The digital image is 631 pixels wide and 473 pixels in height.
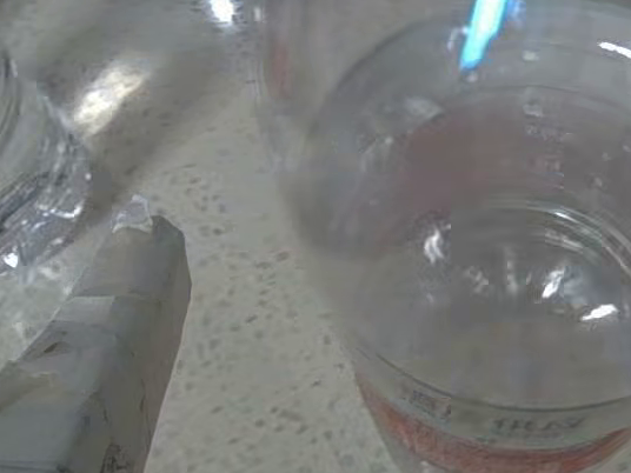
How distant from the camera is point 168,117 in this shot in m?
0.270

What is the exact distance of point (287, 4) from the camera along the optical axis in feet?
0.898

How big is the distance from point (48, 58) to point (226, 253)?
109 mm

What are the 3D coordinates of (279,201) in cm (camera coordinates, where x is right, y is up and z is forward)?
(-1.0, 1.0, 24.6)

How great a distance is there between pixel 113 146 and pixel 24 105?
5.3cm

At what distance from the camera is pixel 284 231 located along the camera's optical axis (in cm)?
24.0

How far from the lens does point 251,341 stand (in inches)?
8.81

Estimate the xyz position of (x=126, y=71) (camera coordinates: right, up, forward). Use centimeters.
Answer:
(-6.5, 5.7, 28.3)

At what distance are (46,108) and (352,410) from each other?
12.2 cm

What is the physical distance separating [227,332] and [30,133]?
0.247 ft

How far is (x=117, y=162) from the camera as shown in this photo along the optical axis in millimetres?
263

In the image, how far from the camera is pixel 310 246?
0.754ft

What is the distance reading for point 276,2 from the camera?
27.9 cm

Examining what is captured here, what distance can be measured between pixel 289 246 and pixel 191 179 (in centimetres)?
4.3

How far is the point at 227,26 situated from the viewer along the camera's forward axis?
0.286 metres

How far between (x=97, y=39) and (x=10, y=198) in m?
0.099

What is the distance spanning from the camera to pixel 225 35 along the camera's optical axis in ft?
0.933

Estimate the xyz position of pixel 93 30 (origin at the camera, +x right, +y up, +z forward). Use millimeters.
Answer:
(-79, 74, 295)
